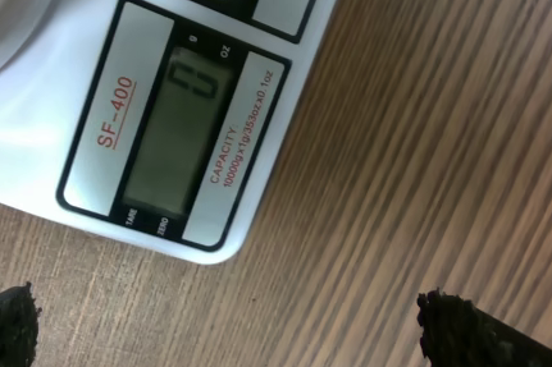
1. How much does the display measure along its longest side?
close to 5.0 cm
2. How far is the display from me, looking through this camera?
The camera is 13.2 cm from the display.
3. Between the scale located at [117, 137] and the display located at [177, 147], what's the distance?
That's roughly 1.9 cm.
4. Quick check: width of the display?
2.1 cm wide.
